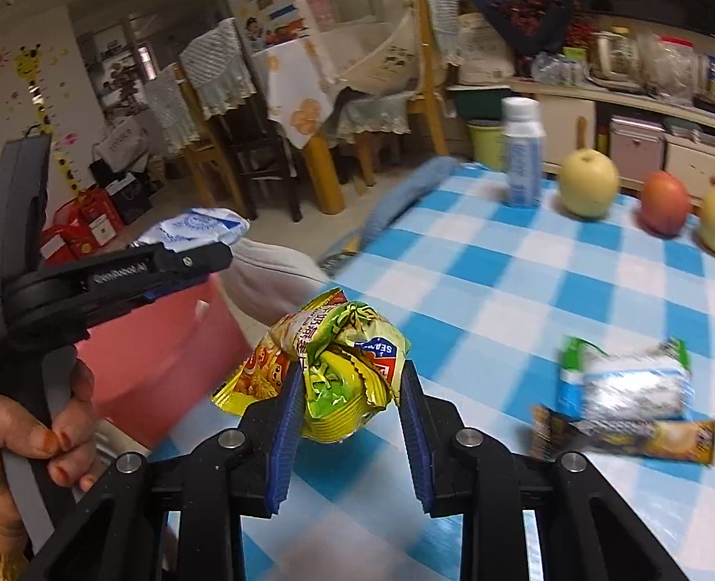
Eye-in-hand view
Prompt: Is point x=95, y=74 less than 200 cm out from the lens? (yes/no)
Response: no

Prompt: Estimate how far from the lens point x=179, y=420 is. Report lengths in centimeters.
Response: 27.8 cm

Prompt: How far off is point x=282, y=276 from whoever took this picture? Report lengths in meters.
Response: 0.413 m

